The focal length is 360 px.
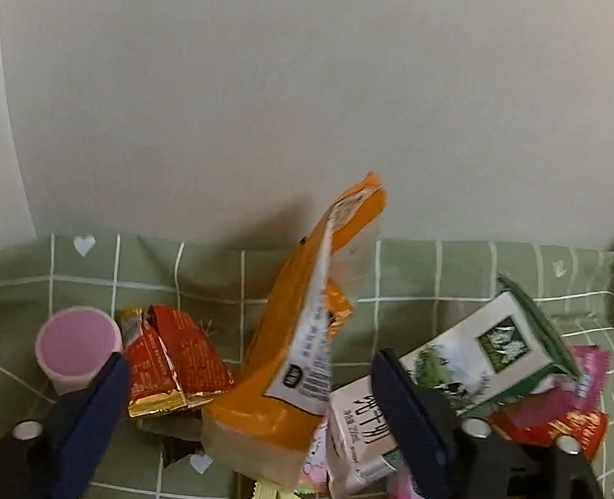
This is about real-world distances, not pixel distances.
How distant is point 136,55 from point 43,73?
0.212ft

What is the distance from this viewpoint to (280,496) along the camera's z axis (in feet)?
0.503

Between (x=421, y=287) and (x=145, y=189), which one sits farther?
(x=421, y=287)

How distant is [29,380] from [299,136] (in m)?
0.223

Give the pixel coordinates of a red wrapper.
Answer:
(173, 366)

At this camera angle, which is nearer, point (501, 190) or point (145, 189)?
point (145, 189)

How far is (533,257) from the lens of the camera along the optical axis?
25.7 cm

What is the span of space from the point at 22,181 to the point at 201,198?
0.130 meters

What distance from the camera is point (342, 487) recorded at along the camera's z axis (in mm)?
172

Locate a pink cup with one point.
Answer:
[79,346]

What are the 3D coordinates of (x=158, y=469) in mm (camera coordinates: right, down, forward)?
(-79, 124, 163)

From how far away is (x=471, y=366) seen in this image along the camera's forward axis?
18.2 cm

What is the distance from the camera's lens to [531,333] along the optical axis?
17.4cm

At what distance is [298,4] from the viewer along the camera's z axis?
16.7cm

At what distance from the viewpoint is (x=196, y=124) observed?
0.207m

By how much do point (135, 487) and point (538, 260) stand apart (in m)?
0.330

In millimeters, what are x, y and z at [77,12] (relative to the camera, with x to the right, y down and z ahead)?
(-125, -143, 144)

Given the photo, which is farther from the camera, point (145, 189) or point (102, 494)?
point (145, 189)

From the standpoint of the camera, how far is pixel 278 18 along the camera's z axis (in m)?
0.171

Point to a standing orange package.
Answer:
(294, 354)

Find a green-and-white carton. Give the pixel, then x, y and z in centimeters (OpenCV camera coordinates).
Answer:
(488, 360), at (10.6, 6.0, 18.0)
